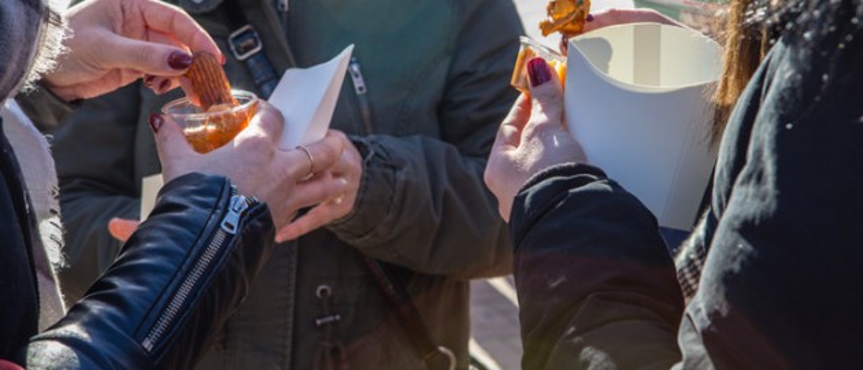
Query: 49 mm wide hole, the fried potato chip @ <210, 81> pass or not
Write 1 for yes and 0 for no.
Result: 1
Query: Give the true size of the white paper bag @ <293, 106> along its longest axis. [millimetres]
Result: 214
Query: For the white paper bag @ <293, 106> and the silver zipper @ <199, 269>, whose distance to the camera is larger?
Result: white paper bag
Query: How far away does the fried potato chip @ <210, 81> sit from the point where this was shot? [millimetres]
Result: 1188
